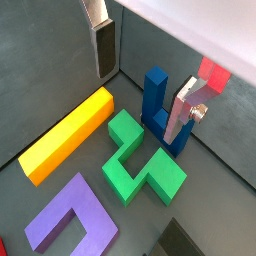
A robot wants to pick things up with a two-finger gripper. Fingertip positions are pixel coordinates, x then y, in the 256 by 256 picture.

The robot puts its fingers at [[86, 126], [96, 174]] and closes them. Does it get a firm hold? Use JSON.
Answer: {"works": false, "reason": "misses"}

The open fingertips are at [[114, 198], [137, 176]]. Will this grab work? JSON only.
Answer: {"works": false, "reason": "finger_hits_object"}

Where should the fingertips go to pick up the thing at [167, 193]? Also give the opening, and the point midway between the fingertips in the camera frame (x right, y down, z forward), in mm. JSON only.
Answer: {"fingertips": [[108, 196], [129, 171]], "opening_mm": 51, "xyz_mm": [-10, 74, 285]}

